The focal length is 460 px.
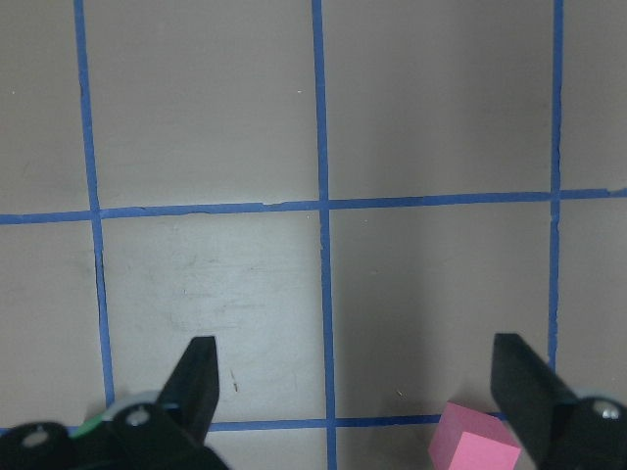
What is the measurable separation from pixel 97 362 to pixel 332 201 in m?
0.304

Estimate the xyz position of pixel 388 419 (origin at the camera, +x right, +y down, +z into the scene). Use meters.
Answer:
(0.072, 0.201, 0.494)

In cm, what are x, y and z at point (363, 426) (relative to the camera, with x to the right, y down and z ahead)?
(4.6, 20.9, 49.5)

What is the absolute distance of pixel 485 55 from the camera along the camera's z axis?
1.500 feet

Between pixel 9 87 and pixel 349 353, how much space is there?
443 millimetres

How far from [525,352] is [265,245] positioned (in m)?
0.368

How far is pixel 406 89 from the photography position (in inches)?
18.14

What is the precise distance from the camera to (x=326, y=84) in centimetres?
46.0

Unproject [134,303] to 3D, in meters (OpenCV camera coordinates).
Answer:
(-0.197, 0.073, 0.483)

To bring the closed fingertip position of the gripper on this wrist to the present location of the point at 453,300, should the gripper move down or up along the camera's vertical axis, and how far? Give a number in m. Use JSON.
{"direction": "down", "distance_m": 0.031}

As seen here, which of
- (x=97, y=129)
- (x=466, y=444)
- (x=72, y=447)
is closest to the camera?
(x=72, y=447)

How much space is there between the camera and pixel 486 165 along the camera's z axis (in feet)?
1.535

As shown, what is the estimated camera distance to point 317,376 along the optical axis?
1.607 ft

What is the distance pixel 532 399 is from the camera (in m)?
0.116

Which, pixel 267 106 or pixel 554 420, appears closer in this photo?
pixel 554 420

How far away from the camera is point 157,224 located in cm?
47.5

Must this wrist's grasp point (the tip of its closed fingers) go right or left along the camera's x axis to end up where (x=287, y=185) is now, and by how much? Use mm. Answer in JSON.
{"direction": "left", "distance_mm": 46}

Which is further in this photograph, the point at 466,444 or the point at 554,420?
the point at 466,444

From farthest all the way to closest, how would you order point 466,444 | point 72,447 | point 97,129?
point 97,129
point 466,444
point 72,447

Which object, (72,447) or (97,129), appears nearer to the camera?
(72,447)

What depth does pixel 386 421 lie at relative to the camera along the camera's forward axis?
0.494m

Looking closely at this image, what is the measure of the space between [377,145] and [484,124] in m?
0.110

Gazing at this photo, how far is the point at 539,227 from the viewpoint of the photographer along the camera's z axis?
0.473 metres

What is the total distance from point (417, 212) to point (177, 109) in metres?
0.266

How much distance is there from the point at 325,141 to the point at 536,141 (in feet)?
0.702

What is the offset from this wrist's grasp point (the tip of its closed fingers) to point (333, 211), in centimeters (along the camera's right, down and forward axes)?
(0.1, -6.1, 31.4)

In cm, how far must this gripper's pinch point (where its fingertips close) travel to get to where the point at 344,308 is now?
32.6
